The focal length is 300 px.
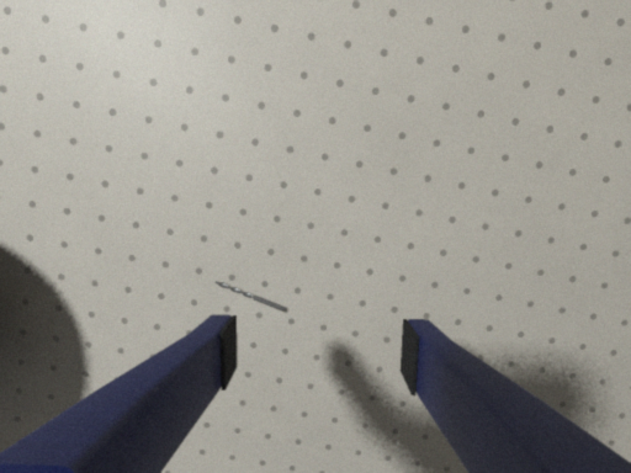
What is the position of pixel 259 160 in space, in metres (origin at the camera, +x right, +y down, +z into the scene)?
(-0.036, -0.049, 0.197)

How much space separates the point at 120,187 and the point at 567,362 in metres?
0.333

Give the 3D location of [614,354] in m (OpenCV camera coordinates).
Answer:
(0.213, 0.084, 0.216)

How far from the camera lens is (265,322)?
0.697 feet

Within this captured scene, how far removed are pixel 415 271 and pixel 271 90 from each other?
15.2cm

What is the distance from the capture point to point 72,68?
189 mm

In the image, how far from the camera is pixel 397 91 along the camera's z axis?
0.626 ft

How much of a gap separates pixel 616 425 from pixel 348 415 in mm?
199

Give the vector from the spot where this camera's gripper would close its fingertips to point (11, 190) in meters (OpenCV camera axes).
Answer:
(-0.201, -0.075, 0.074)

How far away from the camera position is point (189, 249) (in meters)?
0.205

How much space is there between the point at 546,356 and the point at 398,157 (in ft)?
0.583

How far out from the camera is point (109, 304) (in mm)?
211

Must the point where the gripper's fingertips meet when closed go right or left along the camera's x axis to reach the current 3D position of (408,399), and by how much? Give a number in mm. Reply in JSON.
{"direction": "right", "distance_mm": 66}

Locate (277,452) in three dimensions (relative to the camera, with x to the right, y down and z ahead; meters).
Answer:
(-0.028, 0.162, 0.227)

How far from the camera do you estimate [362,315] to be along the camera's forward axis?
212mm

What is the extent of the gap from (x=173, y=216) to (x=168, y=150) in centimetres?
4.2

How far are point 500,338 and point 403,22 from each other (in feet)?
0.718

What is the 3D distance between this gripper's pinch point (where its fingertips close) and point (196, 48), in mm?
187

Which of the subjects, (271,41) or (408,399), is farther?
(408,399)

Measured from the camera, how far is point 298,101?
191mm

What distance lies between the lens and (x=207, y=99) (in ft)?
0.627

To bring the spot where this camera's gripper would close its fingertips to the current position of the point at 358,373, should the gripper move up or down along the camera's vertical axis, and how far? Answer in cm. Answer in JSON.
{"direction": "down", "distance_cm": 5.5}

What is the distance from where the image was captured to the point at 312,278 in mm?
208
